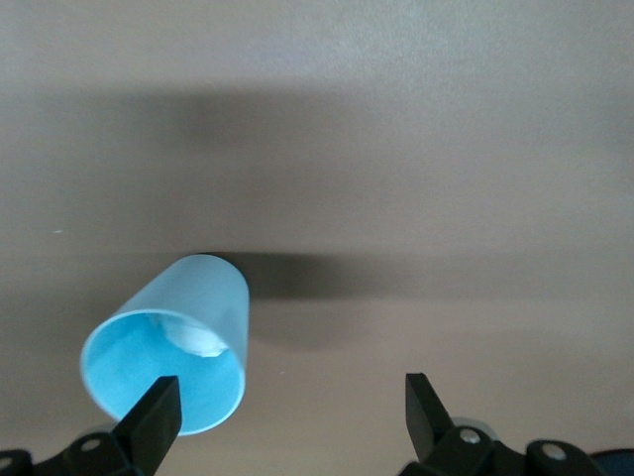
Give the horizontal offset in the image from the fingertips to the paler blue cup. A rough figure will do. Tell me briefly. Maybe 8 centimeters to the left.
How deep is the paler blue cup relative to the fingertips, in the gripper's pointing direction? A rough figure will do. Tell me briefly. 8 centimeters in the pointing direction.
